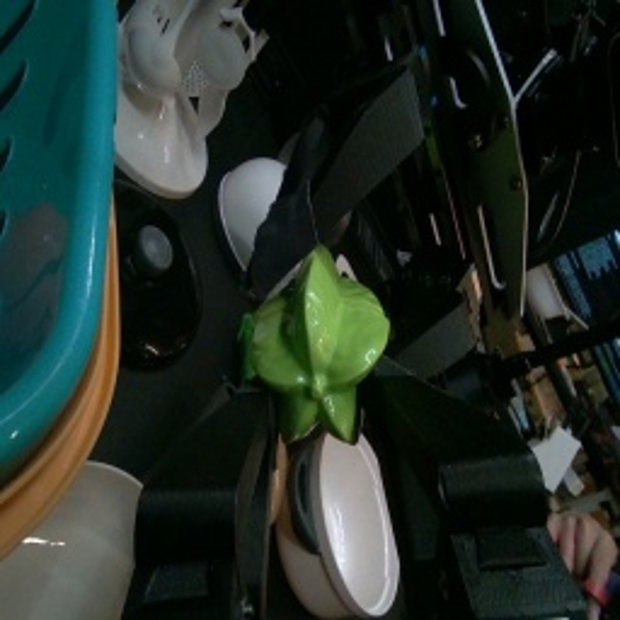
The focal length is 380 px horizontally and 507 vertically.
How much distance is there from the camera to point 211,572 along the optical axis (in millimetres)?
69

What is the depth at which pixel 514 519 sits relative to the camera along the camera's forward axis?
0.235 ft

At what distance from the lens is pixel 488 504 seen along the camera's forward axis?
2.80 inches

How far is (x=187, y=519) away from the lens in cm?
6.9

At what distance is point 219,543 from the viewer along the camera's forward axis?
0.227 ft
